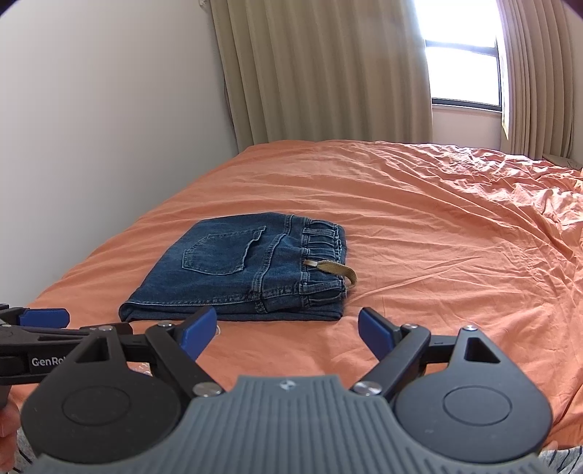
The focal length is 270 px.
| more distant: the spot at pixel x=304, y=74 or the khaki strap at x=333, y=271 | the spot at pixel x=304, y=74 |
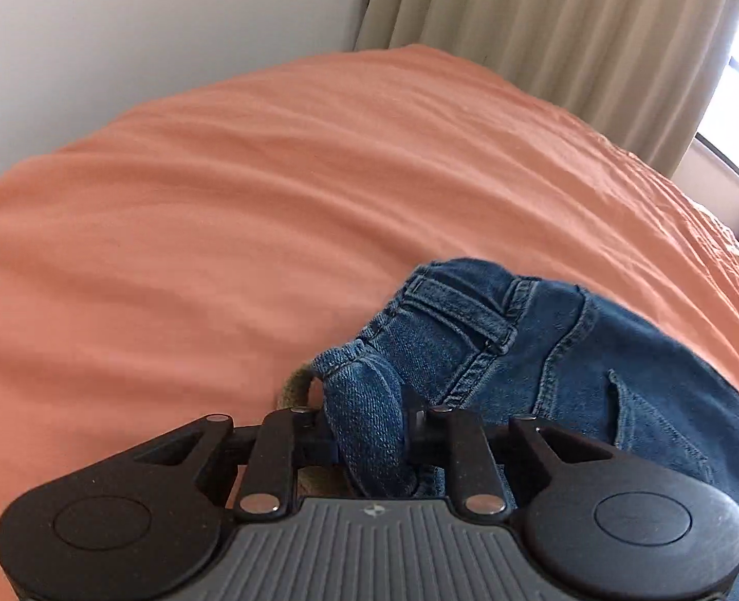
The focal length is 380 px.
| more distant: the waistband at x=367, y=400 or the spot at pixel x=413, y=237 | the spot at pixel x=413, y=237 |
